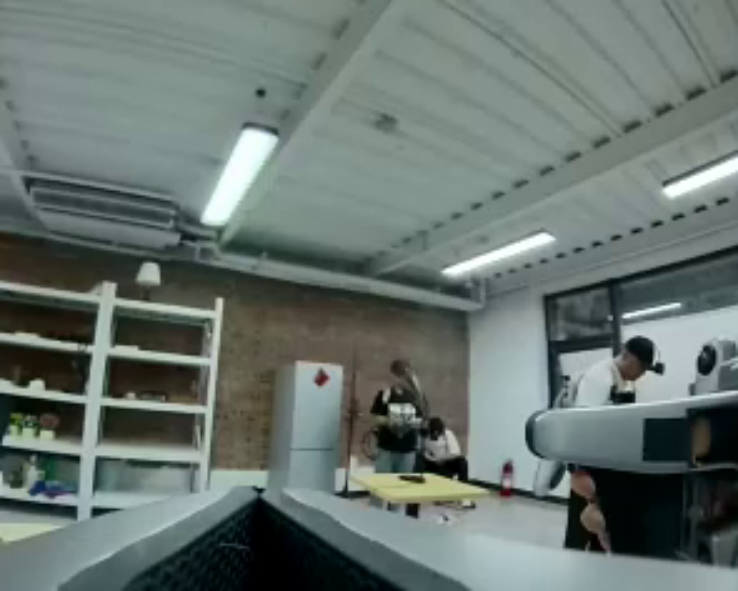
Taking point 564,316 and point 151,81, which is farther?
point 564,316

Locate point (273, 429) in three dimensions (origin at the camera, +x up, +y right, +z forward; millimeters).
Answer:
(-1418, -948, 3732)

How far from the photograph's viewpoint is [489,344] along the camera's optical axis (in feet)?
18.34

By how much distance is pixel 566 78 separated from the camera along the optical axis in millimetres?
1953

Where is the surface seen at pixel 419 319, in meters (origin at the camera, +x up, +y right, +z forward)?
(-0.322, 0.690, 5.296)

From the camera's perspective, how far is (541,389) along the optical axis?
4862 millimetres

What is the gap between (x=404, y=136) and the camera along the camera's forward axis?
2480 mm

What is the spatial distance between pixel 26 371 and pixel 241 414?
7.166 ft

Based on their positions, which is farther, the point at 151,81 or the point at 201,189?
the point at 201,189

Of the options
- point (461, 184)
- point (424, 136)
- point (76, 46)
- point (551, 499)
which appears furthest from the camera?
point (551, 499)

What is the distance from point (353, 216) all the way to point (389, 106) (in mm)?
1513

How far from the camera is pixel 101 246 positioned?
301.0 centimetres

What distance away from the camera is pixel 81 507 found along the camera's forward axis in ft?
6.82

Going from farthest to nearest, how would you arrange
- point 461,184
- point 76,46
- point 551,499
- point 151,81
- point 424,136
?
point 551,499 > point 461,184 > point 424,136 > point 151,81 > point 76,46

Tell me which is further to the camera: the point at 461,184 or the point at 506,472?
the point at 506,472

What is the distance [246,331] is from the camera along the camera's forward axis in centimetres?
385.7

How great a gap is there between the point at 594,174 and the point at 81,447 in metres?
4.34

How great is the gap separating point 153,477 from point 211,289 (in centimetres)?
201.3

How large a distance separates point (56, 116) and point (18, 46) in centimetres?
63.4

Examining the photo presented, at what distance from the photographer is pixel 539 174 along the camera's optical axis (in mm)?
2939

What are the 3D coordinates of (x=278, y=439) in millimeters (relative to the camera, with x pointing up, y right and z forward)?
(-1465, -857, 3583)

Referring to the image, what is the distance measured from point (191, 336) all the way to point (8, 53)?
2.88m

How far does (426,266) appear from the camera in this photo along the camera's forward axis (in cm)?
498.4
